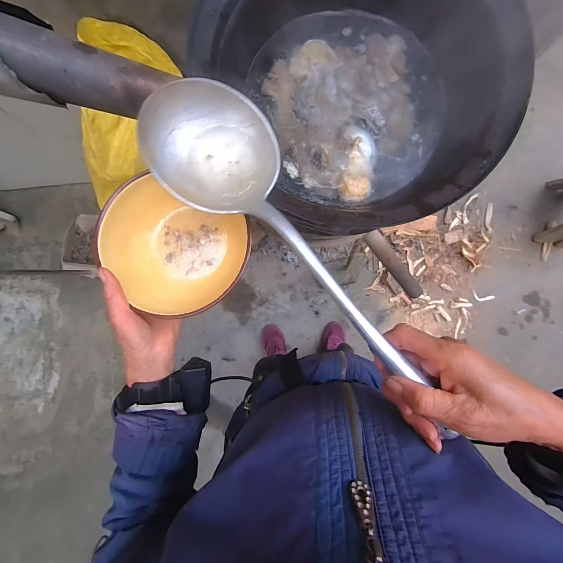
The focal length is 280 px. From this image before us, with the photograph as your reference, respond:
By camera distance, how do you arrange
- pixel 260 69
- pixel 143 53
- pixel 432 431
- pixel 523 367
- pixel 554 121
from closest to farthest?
pixel 432 431
pixel 260 69
pixel 143 53
pixel 523 367
pixel 554 121

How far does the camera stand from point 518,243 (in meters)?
1.281

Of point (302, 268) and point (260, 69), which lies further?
point (302, 268)

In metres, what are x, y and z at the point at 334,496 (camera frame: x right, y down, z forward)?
(0.035, 0.144, 0.189)

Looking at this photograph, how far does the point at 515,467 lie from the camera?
0.773ft

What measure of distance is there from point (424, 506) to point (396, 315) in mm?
1144

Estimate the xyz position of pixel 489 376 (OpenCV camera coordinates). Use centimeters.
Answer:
(13.8, 6.3, 18.7)

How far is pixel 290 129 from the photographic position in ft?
1.487

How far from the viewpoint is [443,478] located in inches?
7.70

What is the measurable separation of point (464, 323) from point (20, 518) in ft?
6.979

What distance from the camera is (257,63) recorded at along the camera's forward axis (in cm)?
45.3

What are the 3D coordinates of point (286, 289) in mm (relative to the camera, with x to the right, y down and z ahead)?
(22, 35, 1195)

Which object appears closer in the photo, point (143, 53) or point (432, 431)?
point (432, 431)

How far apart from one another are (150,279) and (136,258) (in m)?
0.032

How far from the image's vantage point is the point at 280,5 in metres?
0.415

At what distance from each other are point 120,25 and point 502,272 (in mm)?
1497

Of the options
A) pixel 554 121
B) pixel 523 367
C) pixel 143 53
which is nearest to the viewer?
pixel 143 53

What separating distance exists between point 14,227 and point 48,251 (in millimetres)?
238

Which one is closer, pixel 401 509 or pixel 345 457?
pixel 401 509

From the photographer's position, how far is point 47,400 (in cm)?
124.0

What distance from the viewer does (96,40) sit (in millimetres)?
629

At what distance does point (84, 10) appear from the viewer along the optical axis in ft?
1.952

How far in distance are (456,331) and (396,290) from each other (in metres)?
0.305
